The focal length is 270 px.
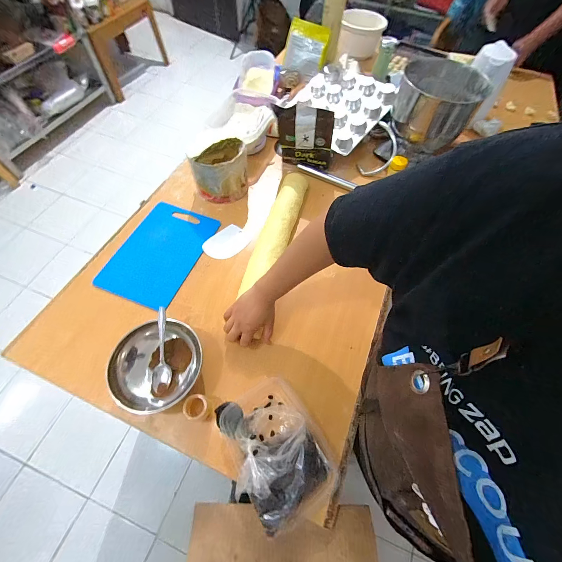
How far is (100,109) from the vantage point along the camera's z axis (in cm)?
198.1

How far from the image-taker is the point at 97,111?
1971mm

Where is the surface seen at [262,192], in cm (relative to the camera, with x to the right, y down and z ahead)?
(-5.6, -26.3, 81.3)

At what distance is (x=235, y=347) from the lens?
1.960ft

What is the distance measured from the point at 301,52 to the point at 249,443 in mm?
1181

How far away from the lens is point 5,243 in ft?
4.79

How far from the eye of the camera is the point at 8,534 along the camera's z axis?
0.99 m

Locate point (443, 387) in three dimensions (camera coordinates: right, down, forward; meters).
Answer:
(0.130, 0.086, 0.218)

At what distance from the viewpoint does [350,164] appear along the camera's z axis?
0.84m

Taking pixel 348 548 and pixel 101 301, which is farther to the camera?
pixel 101 301

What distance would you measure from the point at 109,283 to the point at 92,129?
184.2 cm

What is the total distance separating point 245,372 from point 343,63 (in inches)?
41.22

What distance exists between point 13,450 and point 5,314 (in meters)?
0.62

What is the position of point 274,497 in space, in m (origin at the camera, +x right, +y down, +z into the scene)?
(-0.010, 0.342, 0.430)

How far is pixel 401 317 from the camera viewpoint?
36.4 cm

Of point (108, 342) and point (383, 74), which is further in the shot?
point (383, 74)

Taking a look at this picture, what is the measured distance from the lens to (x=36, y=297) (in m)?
1.34

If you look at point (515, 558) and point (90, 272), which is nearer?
point (515, 558)

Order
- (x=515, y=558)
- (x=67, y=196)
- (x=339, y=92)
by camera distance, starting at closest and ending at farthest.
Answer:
(x=515, y=558), (x=339, y=92), (x=67, y=196)

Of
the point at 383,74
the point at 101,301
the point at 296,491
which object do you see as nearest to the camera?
the point at 296,491

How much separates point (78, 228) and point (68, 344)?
129.7 cm

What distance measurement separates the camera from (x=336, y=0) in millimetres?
853

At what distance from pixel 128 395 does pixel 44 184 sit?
1.84 m
